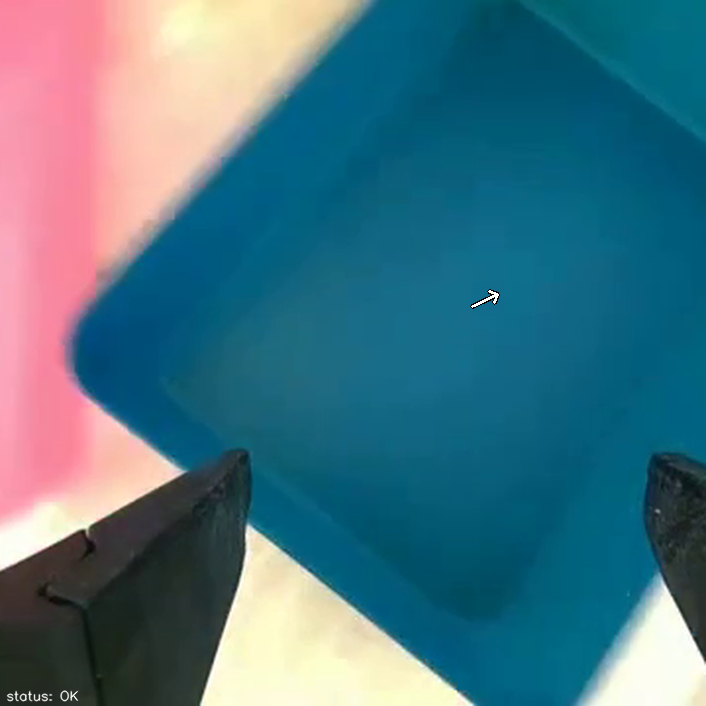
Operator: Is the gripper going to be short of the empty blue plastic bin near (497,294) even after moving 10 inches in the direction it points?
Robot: No.
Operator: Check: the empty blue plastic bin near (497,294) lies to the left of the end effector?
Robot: No.
